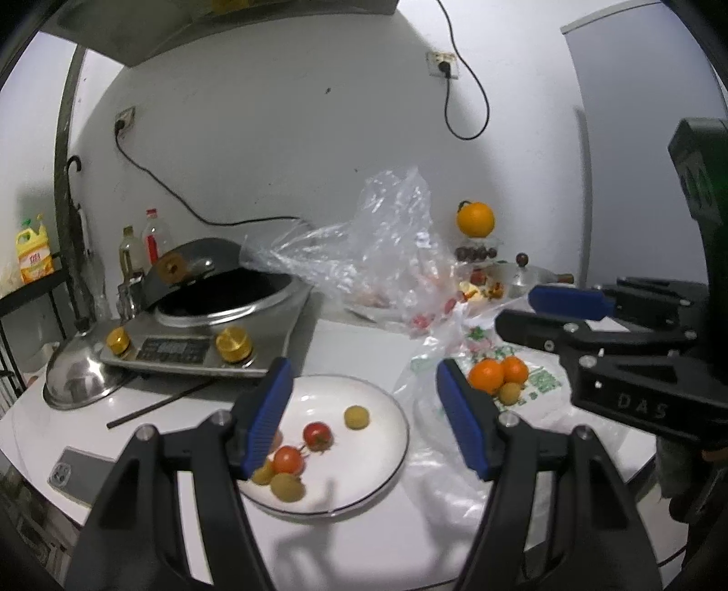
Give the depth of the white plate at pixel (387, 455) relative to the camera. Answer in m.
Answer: 0.218 meters
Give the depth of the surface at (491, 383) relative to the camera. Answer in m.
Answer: 0.275 meters
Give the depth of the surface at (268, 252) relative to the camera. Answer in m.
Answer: 0.481 meters
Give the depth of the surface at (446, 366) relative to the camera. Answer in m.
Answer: 0.109 meters
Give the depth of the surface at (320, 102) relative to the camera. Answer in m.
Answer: 0.604 meters
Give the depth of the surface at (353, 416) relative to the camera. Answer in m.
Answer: 0.255 meters
